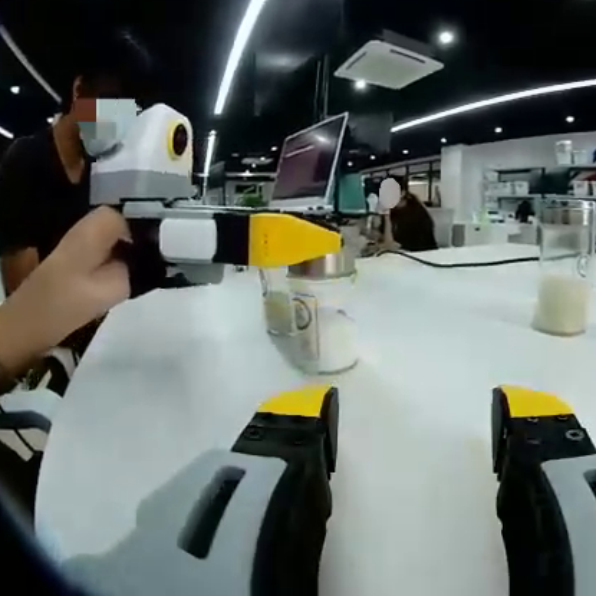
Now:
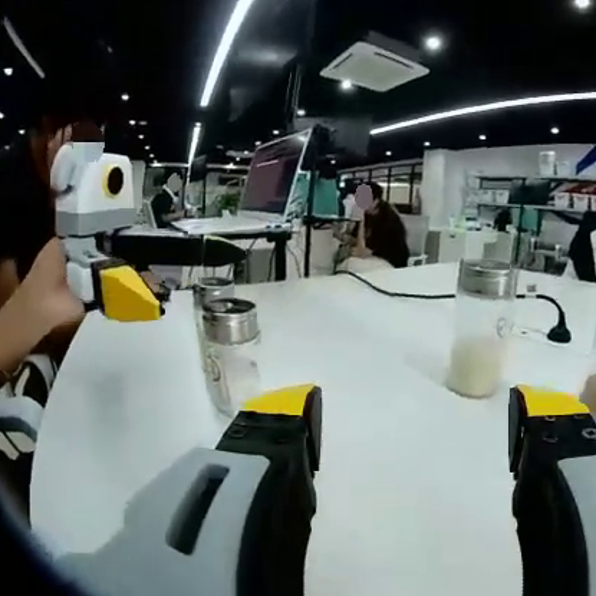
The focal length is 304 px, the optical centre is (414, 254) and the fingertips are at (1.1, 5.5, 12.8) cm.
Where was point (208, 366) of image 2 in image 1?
[291, 315]
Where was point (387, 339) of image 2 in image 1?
[458, 299]
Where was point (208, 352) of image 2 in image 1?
[294, 295]
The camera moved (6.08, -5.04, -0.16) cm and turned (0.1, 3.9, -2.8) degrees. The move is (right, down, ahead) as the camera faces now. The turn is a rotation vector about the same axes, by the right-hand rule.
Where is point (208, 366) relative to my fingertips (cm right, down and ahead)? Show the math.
Match in image 1: (291, 315)
Lens distortion: too large to triangulate
Estimated depth ≈ 17.9 cm
Right of the camera ≈ -15.6 cm
Down from the camera ≈ 8.5 cm
Offset = (right, down, depth) − fingertips = (-15.6, 8.5, 17.9) − (1.1, 5.5, 12.8) = (-16.7, 3.0, 5.1) cm
Between the fingers? no
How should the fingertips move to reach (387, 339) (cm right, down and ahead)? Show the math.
Match in image 1: (458, 299)
Lens distortion: small
With the camera's turn undone = (458, 299) rotated by (-0.1, -3.9, 2.8) degrees = (435, 301)
Disparity in x = 435 − 387 = 48 px
Pixels from centre = 435 − 414 = 21 px
Depth = (focal length × move right − pixels from centre × move ahead) ÷ disparity = (304 × 6.08 − 21 × (-0.16)) ÷ 48 = (1848.32 − (-3.36)) ÷ 48 = 1851.68 ÷ 48 = 38.6 cm
Right of the camera ≈ -3.6 cm
Down from the camera ≈ 11.2 cm
Offset = (right, down, depth) − fingertips = (-3.6, 11.2, 38.6) − (1.1, 5.5, 12.8) = (-4.7, 5.7, 25.8) cm
Between the fingers? no
